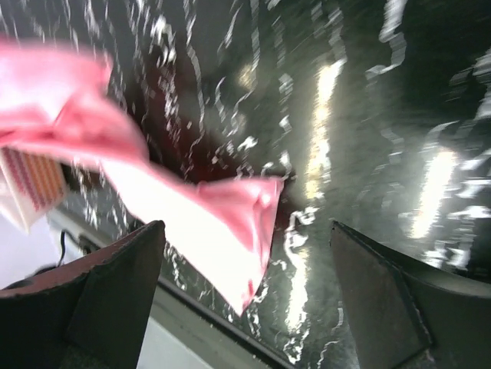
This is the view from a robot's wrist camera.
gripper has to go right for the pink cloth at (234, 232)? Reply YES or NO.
NO
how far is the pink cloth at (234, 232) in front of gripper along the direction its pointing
8.7 cm
